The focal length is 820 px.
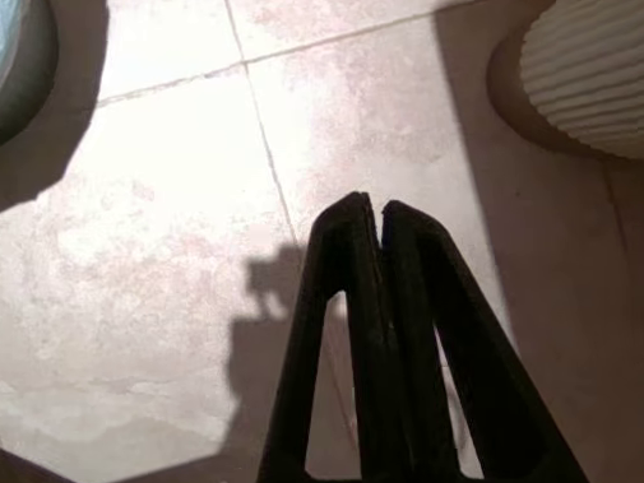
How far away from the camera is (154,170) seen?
731mm

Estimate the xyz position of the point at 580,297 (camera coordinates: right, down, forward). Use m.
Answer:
(0.250, 0.054, 0.795)

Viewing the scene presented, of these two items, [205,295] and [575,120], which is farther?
[205,295]

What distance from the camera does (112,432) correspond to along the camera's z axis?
2.434 ft

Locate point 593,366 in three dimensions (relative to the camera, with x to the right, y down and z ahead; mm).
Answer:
(265, 122, 800)

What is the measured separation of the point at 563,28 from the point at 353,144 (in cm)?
22.0

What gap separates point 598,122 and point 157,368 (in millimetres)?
435

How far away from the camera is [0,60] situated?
46.1 cm

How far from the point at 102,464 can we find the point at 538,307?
438 mm

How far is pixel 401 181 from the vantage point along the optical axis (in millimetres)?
763

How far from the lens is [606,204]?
79.2 centimetres

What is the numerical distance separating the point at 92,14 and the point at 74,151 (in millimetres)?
121

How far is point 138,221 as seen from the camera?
73.3 cm

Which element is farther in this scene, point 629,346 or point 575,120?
point 629,346

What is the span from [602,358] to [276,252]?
0.339 meters

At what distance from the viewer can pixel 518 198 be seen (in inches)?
30.72

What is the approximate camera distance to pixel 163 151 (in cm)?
73.1

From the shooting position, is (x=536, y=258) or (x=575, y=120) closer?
(x=575, y=120)

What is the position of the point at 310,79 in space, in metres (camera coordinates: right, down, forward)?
(-0.012, -0.148, 0.744)

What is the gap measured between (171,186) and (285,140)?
0.111m

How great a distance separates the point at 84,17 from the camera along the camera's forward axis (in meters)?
0.714
